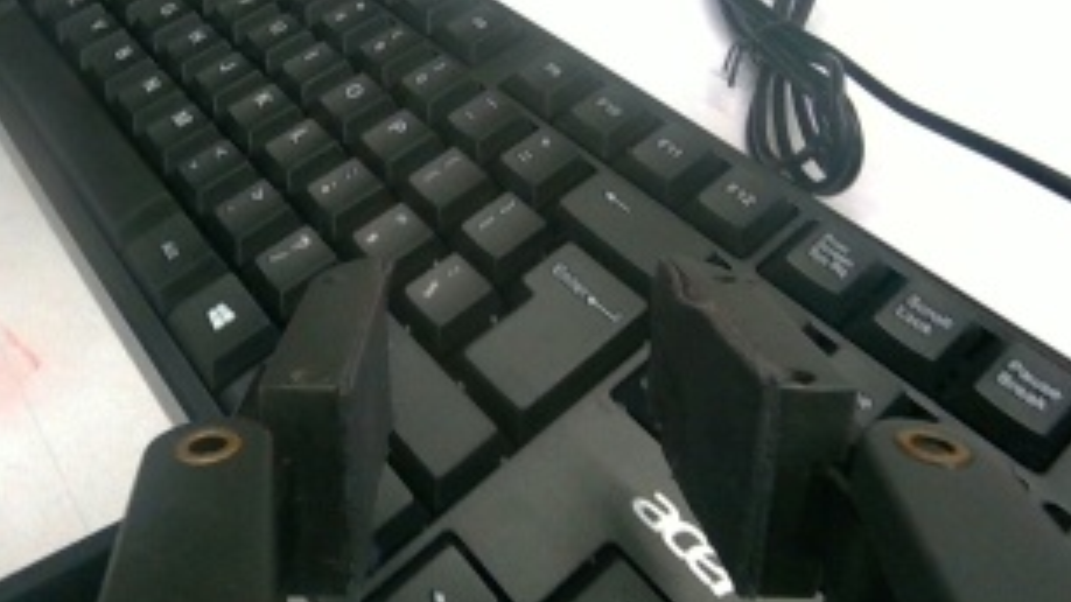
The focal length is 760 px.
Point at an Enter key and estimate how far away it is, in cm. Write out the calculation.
Location: (561, 341)
Endpoints: (482, 401), (614, 281)
Span in the image = √((614 − 482)² + (401 − 281)²) = 178 px
True span ≈ 3.5 cm
Depth = focal length × true span ÷ span in the image = 760 × 3.5 ÷ 178 = 14.9 cm
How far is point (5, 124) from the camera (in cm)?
20.9
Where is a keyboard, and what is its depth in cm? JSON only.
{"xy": [281, 110], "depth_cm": 19.0}
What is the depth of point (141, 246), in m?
0.17
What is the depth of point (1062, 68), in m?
0.21
